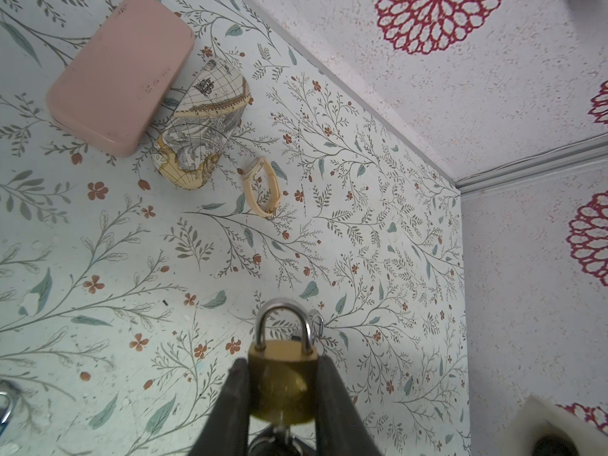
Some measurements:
1. Does the spot at pixel [69, 130] fall at a range of less than 0.47 meters from the camera?
yes
2. Please tell me whether the spot at pixel [192, 426] or the spot at pixel [333, 30] is farther from the camera.
It would be the spot at pixel [333, 30].
3. So how far away from us is the spot at pixel [566, 371] in this picture?
Roughly 0.509 meters from the viewpoint.
4. how far away is the spot at pixel [144, 239] from the camera in this shot
About 0.240 meters.
